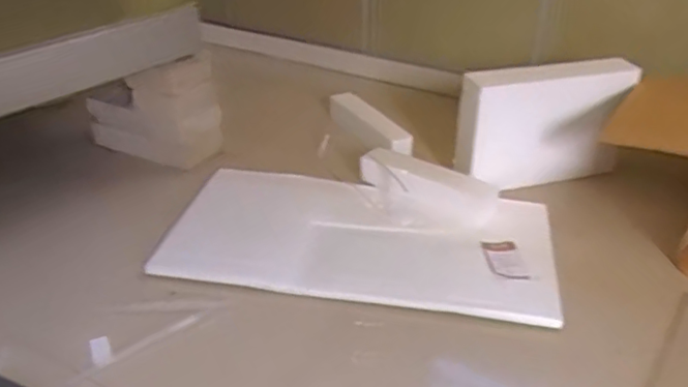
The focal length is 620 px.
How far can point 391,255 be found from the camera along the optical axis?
926 millimetres

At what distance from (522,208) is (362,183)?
0.886 feet

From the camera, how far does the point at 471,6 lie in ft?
6.53

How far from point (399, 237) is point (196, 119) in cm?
45.6

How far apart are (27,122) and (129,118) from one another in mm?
348

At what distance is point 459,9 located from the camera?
78.14 inches

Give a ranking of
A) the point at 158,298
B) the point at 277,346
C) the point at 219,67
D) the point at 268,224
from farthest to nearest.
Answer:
the point at 219,67, the point at 268,224, the point at 158,298, the point at 277,346

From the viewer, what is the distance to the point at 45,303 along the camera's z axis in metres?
0.86

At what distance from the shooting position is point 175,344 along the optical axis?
2.479 feet

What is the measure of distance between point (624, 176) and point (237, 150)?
70.8 centimetres

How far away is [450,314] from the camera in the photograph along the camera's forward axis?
32.09 inches

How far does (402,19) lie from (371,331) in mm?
1303

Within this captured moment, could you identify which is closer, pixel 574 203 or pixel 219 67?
pixel 574 203

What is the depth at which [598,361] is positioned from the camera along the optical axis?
0.74 metres

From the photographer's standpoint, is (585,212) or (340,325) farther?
(585,212)

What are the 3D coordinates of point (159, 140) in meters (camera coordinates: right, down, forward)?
(-0.353, -0.102, 1.217)

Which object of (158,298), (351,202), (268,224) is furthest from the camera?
(351,202)

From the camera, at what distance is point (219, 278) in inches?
33.83

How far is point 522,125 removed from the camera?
1.02 m

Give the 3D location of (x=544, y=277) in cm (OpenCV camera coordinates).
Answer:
(27.9, 11.7, 85.5)

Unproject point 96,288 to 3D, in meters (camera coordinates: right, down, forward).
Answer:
(-0.339, 0.130, 0.869)

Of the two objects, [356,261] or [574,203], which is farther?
[574,203]
